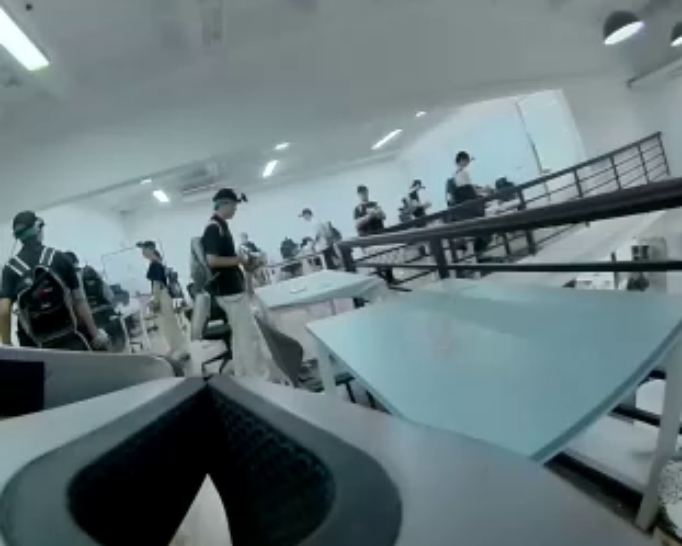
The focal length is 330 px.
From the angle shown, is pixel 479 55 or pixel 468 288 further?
pixel 479 55

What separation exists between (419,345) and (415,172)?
6.283 meters

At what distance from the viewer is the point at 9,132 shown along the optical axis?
205.2 centimetres

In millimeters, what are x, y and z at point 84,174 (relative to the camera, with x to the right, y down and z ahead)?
(-2456, -937, 2468)

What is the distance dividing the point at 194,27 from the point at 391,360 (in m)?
3.341

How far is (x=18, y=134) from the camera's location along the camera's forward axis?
2.102m

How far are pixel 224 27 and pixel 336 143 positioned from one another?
11.723ft

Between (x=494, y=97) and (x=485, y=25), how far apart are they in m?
1.050

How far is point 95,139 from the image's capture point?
246.8 centimetres

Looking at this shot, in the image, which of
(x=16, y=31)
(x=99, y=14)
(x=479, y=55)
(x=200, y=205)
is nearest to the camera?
(x=16, y=31)

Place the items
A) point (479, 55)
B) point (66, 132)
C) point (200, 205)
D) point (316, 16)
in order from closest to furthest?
point (66, 132)
point (316, 16)
point (479, 55)
point (200, 205)

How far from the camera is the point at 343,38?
3.449 m

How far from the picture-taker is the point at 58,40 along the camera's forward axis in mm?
1680

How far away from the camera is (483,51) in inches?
166.54

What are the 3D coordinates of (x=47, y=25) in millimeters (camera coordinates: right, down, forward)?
(-2202, -2017, 1464)

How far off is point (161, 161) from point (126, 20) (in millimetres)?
1419

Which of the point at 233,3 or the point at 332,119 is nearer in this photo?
the point at 233,3

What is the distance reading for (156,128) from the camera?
272.3 centimetres

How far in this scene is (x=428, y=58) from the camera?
391.7 centimetres

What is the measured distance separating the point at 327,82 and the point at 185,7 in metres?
1.773

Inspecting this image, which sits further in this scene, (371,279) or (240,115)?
(240,115)

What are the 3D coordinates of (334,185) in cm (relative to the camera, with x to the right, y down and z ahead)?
(-7.8, -173.4, 666.2)

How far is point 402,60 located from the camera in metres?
3.780
